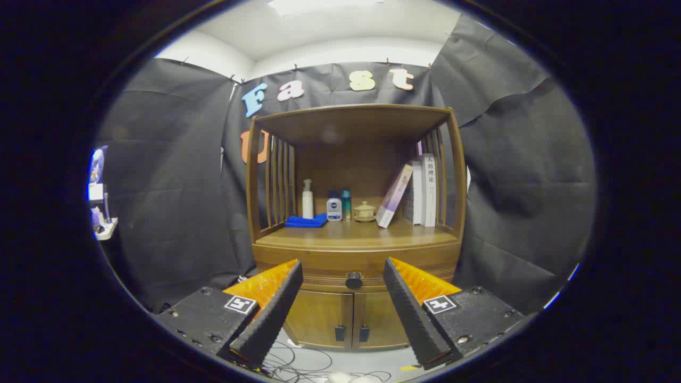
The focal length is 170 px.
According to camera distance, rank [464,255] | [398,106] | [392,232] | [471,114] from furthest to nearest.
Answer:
[464,255] > [471,114] > [392,232] > [398,106]

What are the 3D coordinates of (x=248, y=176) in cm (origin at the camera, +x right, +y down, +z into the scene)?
(-25.7, -5.4, 39.8)

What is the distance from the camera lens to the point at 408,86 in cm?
101.4

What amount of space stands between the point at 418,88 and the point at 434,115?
978mm

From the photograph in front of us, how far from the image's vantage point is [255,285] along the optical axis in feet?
0.28

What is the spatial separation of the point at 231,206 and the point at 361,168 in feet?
3.24

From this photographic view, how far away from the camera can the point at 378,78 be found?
1062mm

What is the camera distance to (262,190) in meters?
1.01

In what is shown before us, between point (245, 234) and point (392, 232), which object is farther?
point (245, 234)

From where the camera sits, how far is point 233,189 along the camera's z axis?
41.14 inches

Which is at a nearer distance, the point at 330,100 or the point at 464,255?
the point at 464,255

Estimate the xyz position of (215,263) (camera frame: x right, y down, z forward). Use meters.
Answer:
(-0.970, 0.597, 0.889)

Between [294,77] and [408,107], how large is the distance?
51.94 inches

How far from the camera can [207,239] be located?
85.8cm

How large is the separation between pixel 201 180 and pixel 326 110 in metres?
1.05

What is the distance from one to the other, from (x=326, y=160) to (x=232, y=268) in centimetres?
121.9

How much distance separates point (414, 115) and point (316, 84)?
1.10m

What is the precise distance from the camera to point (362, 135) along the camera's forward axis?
615 millimetres

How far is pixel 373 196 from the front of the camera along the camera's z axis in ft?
2.32

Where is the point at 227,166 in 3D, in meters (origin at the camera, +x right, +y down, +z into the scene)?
(-0.886, -0.240, 1.046)

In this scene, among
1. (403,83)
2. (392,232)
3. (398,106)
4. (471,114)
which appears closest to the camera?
(398,106)

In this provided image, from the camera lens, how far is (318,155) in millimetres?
725

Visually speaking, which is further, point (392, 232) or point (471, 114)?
point (471, 114)
